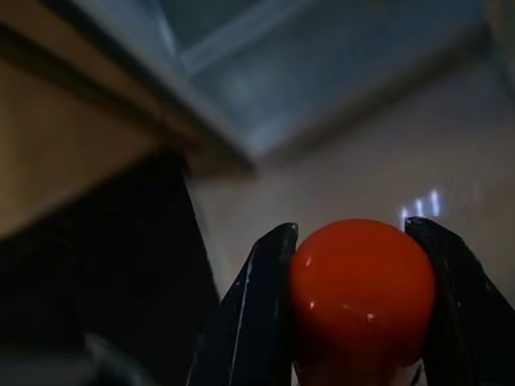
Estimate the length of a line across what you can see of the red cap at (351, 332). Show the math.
Actual size ≈ 2.1 cm
Edges: (296, 332), (426, 332)
Size in pixels = 426 - 296 = 130 px
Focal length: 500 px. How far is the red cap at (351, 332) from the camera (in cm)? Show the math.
Depth = focal length × actual size / size in pixels = 500 × 2.1 / 130 = 8.1 cm
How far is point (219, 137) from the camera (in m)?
0.77
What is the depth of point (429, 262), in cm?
8.8
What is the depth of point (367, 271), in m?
0.08
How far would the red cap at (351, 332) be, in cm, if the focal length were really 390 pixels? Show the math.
Depth = focal length × actual size / size in pixels = 390 × 2.1 / 130 = 6.3 cm
